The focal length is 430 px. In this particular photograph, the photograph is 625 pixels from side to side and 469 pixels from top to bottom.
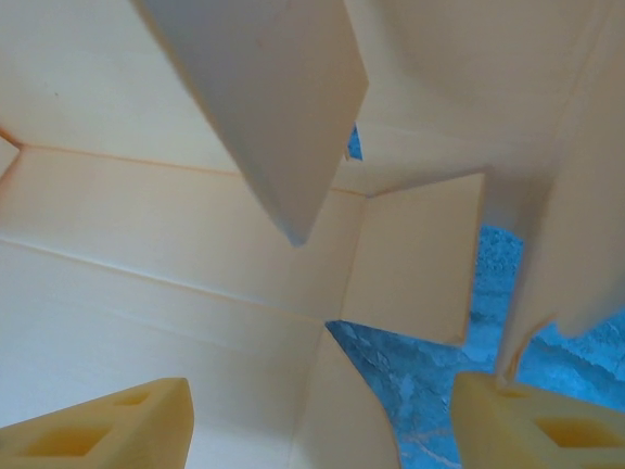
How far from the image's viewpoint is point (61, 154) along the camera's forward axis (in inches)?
6.48

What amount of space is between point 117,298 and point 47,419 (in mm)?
73

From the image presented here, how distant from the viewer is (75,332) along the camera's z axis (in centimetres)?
14.2

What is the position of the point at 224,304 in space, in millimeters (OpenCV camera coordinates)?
(-29, 23, 138)

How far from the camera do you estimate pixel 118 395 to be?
0.08 metres

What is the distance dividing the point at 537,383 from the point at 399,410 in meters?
0.05

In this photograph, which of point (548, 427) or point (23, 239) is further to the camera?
point (23, 239)

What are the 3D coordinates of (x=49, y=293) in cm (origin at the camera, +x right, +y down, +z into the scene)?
(-9.2, 2.1, 14.8)

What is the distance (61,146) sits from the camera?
0.16 m

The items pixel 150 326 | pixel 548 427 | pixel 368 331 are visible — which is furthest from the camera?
pixel 368 331

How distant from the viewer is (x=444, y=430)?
0.531ft

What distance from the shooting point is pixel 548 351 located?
0.16 meters

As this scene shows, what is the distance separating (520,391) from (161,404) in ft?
0.22

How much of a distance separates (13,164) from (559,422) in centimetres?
19.7

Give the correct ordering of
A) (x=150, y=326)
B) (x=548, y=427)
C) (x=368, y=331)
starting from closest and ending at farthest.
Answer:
(x=548, y=427) < (x=150, y=326) < (x=368, y=331)

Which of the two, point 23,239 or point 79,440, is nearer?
point 79,440

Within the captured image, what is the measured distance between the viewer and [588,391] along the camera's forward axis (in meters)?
0.15

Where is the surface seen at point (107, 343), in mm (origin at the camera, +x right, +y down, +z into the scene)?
(-67, 36, 139)

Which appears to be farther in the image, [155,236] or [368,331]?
[368,331]

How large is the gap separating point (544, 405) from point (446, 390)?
0.10m

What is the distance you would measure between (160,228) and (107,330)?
0.04 meters

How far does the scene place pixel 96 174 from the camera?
15.9 cm

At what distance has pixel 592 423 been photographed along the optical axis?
0.07 meters
